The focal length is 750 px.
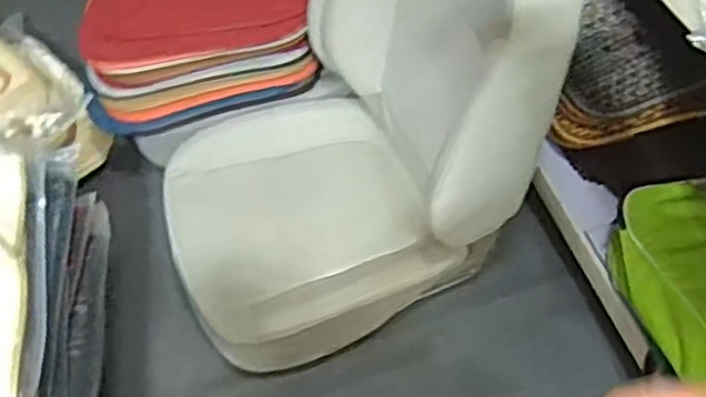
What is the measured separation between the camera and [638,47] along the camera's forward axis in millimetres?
1367

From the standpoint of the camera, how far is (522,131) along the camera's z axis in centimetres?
108.8

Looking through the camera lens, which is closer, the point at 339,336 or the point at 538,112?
the point at 538,112

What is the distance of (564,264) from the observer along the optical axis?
4.526ft

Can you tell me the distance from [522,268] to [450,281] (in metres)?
0.137

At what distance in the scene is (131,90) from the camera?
152.1 cm

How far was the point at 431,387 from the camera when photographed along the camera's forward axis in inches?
53.23

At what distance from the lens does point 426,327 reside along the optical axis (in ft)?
4.487

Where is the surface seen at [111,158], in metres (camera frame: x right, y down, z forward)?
(-0.524, -0.094, 1.655)

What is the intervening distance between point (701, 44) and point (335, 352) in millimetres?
820

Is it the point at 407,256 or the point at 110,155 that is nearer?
the point at 407,256

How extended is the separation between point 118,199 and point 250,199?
16.16 inches

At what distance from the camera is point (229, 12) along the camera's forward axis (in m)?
1.582

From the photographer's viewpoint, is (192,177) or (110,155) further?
(110,155)

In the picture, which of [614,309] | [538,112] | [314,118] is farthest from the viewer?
[314,118]

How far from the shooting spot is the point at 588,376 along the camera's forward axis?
130.7cm

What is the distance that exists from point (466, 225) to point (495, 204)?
0.057m

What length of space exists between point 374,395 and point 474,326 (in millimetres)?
213

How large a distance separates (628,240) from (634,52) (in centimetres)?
38.0

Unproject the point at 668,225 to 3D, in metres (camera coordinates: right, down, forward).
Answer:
(0.511, 0.042, 1.191)

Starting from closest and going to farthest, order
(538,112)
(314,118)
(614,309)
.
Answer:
1. (538,112)
2. (614,309)
3. (314,118)

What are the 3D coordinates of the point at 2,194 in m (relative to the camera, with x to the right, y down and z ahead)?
(-0.496, -0.010, 1.092)

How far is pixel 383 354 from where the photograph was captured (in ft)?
4.483
